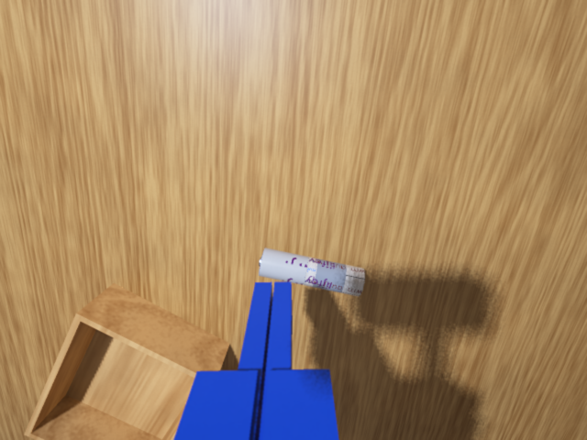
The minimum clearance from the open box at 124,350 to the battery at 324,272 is 6.7 centimeters.
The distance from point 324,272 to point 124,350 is 16.5 centimeters.
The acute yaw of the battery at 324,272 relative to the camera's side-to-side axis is 12 degrees.
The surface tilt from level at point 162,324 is 90 degrees.
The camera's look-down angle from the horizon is 72 degrees.
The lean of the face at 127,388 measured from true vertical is 90 degrees.
